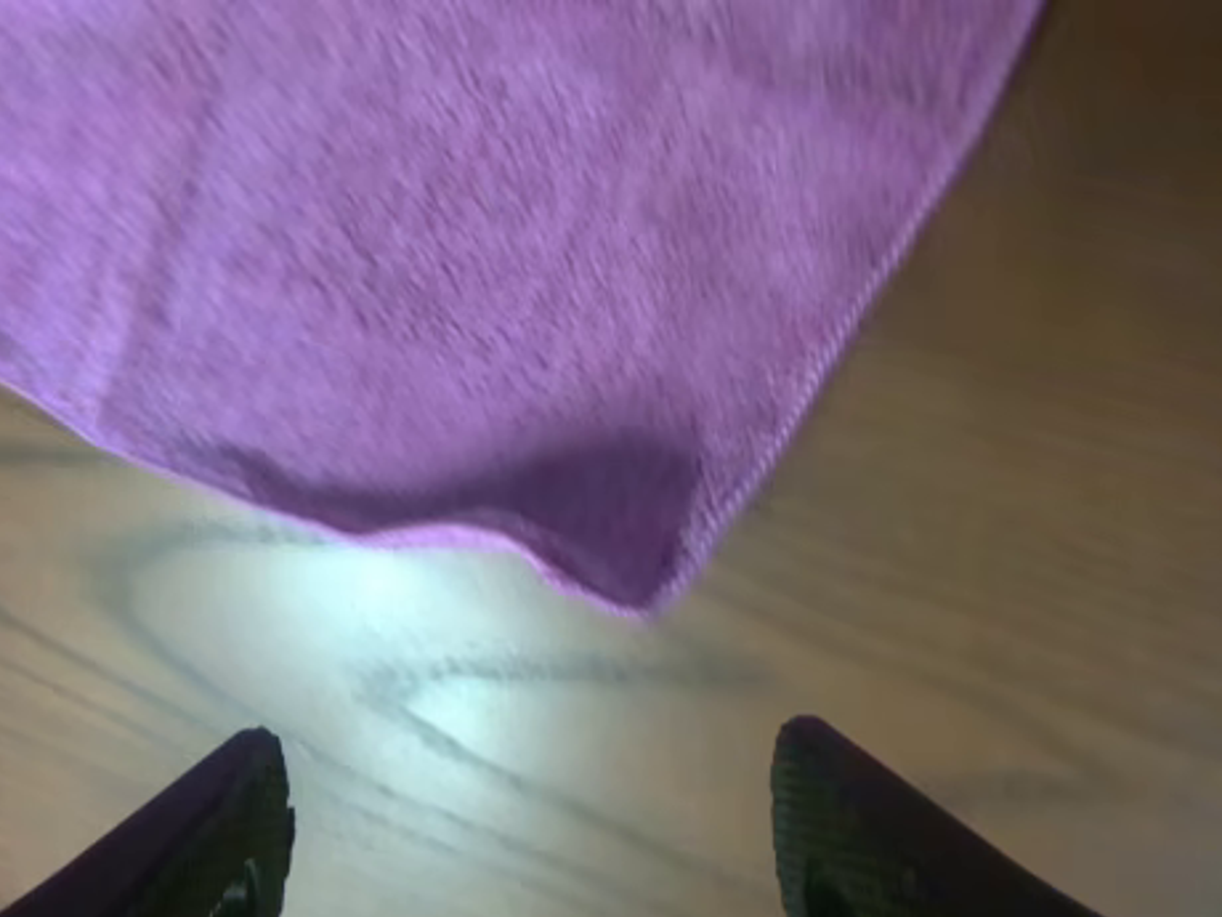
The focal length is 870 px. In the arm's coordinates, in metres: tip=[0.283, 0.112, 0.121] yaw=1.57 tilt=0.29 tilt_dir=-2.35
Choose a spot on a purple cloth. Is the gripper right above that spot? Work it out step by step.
Purple cloth: at (423, 261)
Where the gripper would land: (623, 502)
Gap right in the picture ≈ -0.053 m
Gap up in the picture ≈ 0.059 m
Picture right, in the arm's axes = (cos(yaw), sin(yaw)) = (cos(1.57), sin(1.57)) = (0.001, 1.000)
Picture up, in the arm's axes = (-sin(yaw), cos(yaw)) = (-1.000, 0.001)
Move = gap right × picture right + gap up × picture up = -0.053 × (0.001, 1.000) + 0.059 × (-1.000, 0.001) = (-0.059, -0.053) m
New position = tip + move = (0.283, 0.112) + (-0.059, -0.053) = (0.224, 0.059) m
Distance to move = √((-0.059)² + (-0.053)²) = 0.079 m
Lined up (within 0.02 m)? 0.079 ≥ 0.02, so no
